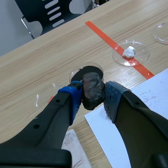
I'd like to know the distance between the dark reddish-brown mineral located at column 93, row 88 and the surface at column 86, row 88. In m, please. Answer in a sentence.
Taking depth into account, the dark reddish-brown mineral located at column 93, row 88 and the surface at column 86, row 88 are 0.007 m apart.

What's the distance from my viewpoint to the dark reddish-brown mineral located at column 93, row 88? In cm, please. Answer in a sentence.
In camera coordinates, the dark reddish-brown mineral located at column 93, row 88 has a depth of 13.8 cm.

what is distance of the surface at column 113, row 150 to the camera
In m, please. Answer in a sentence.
The camera is separated from the surface at column 113, row 150 by 0.244 m.

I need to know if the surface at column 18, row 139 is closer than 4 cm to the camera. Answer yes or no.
No.

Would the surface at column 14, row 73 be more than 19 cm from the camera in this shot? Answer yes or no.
Yes.

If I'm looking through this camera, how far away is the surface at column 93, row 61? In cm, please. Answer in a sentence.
Seen from the camera, the surface at column 93, row 61 lies at a depth of 38.6 cm.

